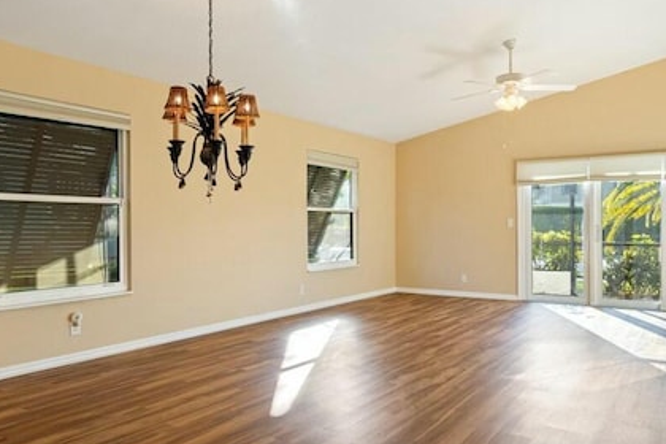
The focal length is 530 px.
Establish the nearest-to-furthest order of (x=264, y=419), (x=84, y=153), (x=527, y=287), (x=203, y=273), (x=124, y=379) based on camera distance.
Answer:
1. (x=264, y=419)
2. (x=124, y=379)
3. (x=84, y=153)
4. (x=203, y=273)
5. (x=527, y=287)

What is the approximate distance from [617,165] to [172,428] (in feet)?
22.1

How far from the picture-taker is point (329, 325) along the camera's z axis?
6051 millimetres

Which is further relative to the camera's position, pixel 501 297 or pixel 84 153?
pixel 501 297

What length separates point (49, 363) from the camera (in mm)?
4304

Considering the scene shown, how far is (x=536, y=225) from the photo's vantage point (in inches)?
313

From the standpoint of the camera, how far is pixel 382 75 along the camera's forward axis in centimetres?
598

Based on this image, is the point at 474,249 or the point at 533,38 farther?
the point at 474,249

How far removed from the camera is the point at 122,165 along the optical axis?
4934 millimetres

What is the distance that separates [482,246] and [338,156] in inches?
106

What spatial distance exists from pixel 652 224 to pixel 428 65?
3.85 meters

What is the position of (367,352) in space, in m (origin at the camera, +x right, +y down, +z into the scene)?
(0.31, 1.19, 4.76)

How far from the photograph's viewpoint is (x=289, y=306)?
6851 mm

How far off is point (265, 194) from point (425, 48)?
2501mm

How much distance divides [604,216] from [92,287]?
657 centimetres

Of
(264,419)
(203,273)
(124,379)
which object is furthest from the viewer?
(203,273)

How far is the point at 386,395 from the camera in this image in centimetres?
352

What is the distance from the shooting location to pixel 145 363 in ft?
14.4

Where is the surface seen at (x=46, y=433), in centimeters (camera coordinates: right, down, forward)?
(-160, 118, 293)

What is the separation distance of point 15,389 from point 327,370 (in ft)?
7.42

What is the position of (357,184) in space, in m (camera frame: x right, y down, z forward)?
(0.38, -0.57, 8.21)

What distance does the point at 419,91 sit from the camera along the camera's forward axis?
671 centimetres

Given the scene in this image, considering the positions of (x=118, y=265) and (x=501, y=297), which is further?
(x=501, y=297)
